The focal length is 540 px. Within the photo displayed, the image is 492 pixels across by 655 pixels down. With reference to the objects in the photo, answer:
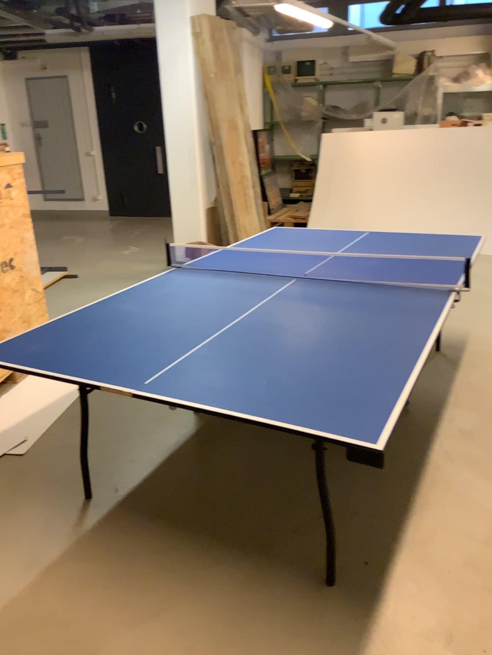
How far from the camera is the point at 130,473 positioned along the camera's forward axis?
8.20 feet

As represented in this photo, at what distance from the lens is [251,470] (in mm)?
2496

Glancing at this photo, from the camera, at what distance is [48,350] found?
1958 millimetres

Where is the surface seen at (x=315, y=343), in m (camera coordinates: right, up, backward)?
(0.25, -0.08, -1.94)

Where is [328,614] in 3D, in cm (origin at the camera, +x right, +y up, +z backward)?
(27, -95, -175)

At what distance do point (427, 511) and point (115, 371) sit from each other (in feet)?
4.51

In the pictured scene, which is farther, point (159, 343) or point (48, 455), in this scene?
point (48, 455)

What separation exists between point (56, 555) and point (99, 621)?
0.38m

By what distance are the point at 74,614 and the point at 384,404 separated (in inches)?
48.5

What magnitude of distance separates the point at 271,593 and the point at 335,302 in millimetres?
1179

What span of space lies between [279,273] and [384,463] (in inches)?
41.1

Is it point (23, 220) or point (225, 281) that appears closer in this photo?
point (225, 281)

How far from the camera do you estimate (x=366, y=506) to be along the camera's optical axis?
87.4 inches

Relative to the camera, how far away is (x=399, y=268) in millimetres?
2676

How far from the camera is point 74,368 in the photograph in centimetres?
179

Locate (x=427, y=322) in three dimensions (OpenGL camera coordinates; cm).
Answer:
(70, -1, -207)

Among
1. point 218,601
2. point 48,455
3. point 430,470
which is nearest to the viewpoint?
point 218,601

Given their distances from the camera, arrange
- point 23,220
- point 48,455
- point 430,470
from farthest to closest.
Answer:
1. point 23,220
2. point 48,455
3. point 430,470

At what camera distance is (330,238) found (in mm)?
3061

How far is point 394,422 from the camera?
269 centimetres

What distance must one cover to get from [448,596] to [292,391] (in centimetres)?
91

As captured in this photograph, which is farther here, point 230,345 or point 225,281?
point 225,281

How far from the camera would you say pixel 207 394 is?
1.61 m
